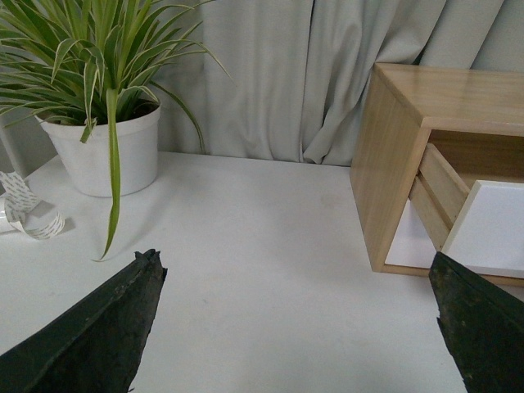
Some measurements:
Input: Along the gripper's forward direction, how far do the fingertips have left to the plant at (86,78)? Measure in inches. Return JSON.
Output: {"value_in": 9.9}
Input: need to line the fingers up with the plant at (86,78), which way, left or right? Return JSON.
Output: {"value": "left"}
